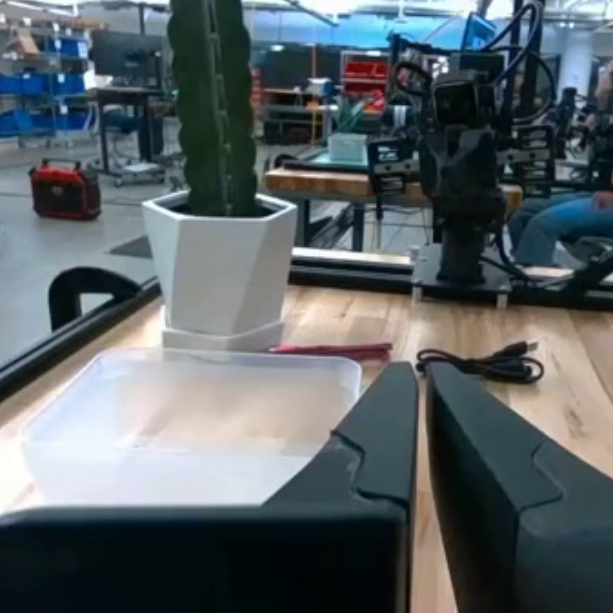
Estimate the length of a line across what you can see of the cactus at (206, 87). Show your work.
True size ~ 6.7 cm
Opposite edges: (176, 89), (250, 85)
Size in pixels = sqrt((250 - 176)**2 + (89 - 85)**2) = 74 px
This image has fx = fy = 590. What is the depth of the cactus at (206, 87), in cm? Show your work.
Depth = focal length * true size / size in pixels = 590 * 6.7 / 74 = 53.4 cm
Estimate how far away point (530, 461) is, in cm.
6.9
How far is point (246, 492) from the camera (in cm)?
39.1
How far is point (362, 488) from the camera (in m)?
0.06
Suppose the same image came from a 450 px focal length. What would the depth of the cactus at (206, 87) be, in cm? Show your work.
Depth = focal length * true size / size in pixels = 450 * 6.7 / 74 = 40.7 cm
